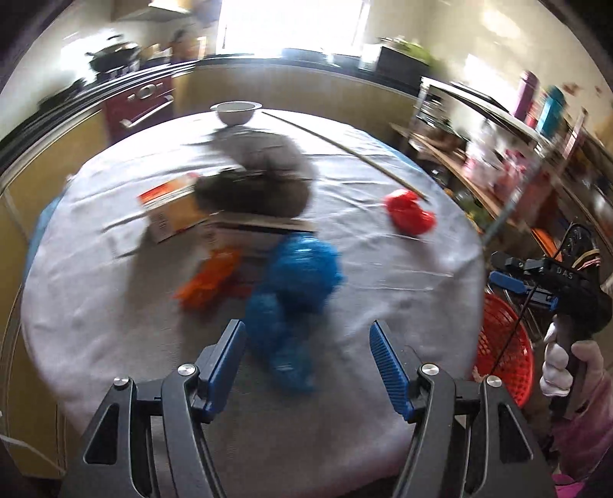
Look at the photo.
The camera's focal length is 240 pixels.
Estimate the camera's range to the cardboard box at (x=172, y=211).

Around 236 mm.

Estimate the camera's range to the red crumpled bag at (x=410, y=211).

Around 308 mm.

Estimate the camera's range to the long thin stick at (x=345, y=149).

Around 498 mm.

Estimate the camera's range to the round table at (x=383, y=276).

Around 271 mm.

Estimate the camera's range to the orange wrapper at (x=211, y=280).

Around 202 mm.

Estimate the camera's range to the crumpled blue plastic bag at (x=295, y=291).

Around 179 mm.

